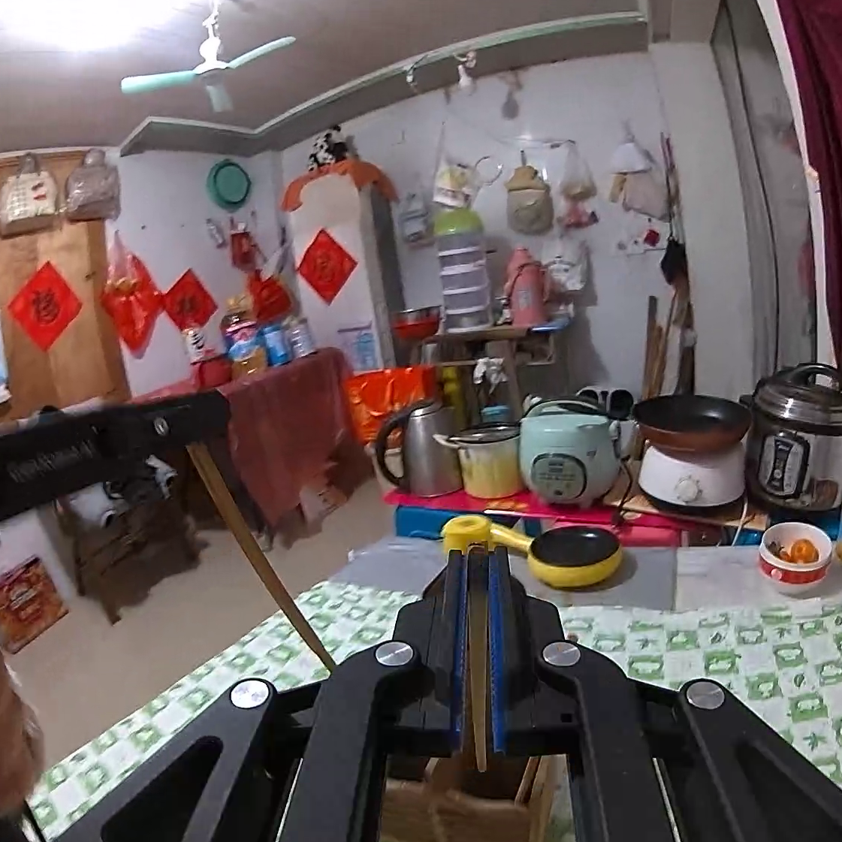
Operator: To shove the rice cooker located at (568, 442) toward the middle of the image, which side of it do you press on, left or right?
[A] right
[B] left
Robot: A
Operator: Is there more horizontal room between the rice cooker and the left edge of the photo than between it and the right edge?
[A] no
[B] yes
Robot: B
